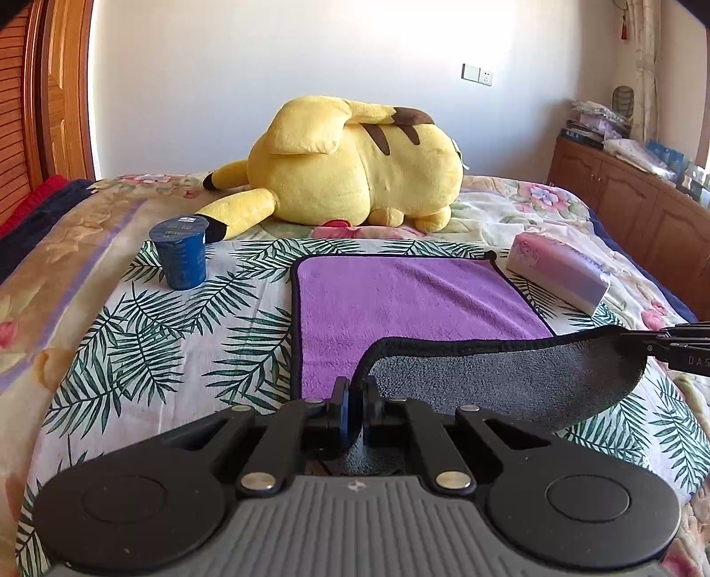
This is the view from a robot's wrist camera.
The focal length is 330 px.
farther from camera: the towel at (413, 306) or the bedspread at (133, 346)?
The towel
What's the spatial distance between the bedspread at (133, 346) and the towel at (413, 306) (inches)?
11 inches
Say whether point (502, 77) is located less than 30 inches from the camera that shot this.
No
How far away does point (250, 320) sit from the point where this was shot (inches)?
12 inches
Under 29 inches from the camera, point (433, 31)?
No
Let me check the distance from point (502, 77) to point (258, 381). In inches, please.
68 inches
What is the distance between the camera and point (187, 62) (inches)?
40 inches
